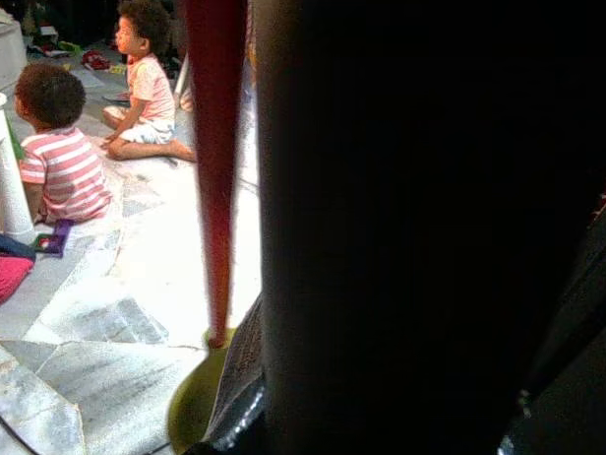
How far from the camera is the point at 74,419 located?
779mm

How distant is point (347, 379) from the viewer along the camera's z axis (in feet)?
0.217

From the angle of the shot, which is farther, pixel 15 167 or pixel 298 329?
pixel 15 167

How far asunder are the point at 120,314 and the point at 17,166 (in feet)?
1.504

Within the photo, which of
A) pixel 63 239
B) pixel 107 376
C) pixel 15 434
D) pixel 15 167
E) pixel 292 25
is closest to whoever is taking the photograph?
pixel 292 25

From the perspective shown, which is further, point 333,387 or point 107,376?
point 107,376

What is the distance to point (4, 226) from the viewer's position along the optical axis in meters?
1.043

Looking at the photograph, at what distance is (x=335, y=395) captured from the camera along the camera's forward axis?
0.068 meters

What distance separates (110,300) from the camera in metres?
1.010

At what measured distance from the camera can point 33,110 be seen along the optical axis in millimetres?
1023

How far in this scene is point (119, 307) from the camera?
999 millimetres

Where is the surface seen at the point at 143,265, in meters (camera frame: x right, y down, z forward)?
(-0.454, 0.107, 1.127)

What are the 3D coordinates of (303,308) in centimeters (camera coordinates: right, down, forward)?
(0.0, 1.3, 6.4)

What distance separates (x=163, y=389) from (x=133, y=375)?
2.98 inches

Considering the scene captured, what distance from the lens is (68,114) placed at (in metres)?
1.069

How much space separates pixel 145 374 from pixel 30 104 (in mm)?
742

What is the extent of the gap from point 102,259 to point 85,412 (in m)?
0.445

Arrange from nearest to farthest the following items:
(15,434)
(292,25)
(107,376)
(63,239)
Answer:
(292,25) → (15,434) → (107,376) → (63,239)

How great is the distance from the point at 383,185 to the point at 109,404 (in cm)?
93.4

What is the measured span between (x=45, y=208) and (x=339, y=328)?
1314 mm

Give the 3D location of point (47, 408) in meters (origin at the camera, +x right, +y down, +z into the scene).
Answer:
(-0.503, 0.356, 0.784)

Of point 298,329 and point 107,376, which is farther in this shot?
point 107,376

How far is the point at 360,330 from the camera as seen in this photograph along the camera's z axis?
6.2 cm
